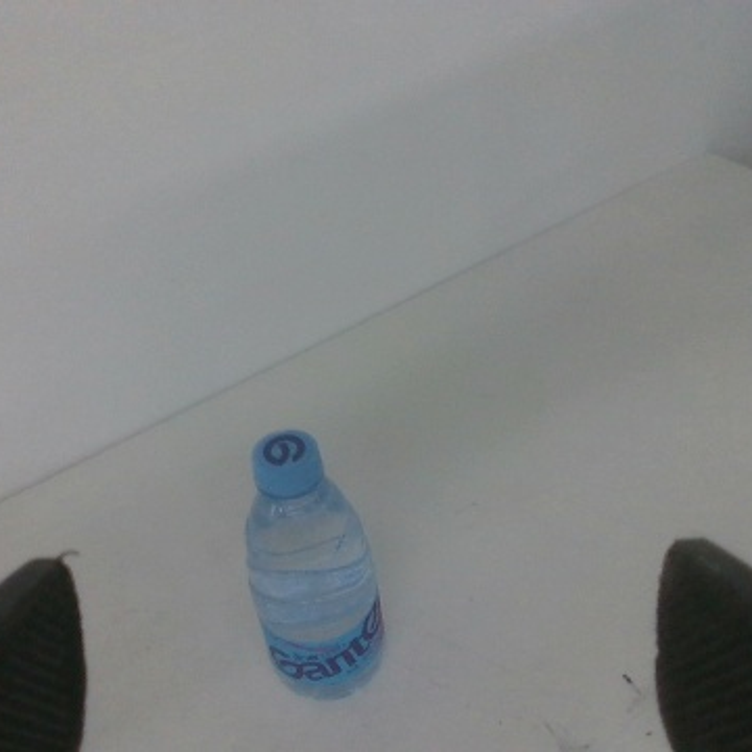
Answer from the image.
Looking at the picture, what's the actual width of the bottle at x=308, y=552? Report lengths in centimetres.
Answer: 6.0 cm
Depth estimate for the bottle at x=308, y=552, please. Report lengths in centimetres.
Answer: 42.5 cm
